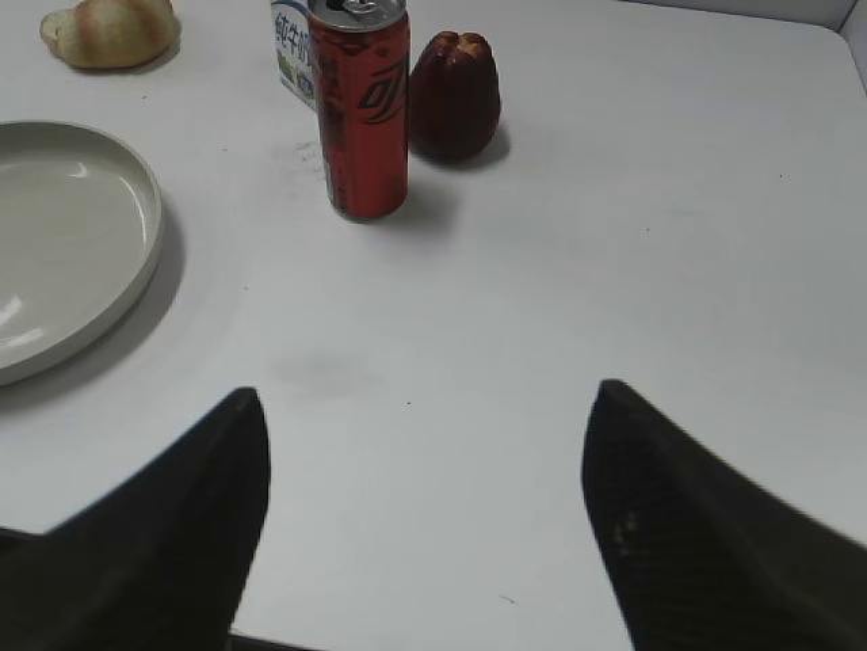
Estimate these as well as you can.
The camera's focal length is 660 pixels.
Prompt: Question for the scene: gripper goes 20 inches ahead in its facing direction — is the dark red fruit still beyond it?
Response: no

Prompt: Gripper pointing at the dark red fruit with under 2 inches of offset from its axis?
Response: yes

